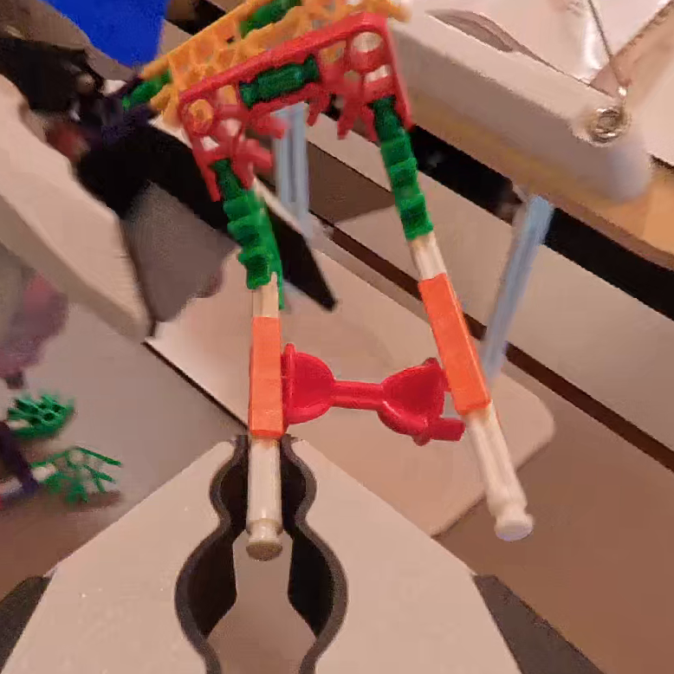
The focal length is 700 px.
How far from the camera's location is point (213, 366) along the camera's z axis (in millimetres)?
378

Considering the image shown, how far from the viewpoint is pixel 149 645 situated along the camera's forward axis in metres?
0.075

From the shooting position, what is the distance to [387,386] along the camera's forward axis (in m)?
0.149

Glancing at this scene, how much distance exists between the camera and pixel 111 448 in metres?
0.313

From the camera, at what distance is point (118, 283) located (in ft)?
0.499

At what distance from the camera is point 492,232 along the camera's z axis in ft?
2.041

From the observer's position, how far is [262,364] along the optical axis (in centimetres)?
14.3
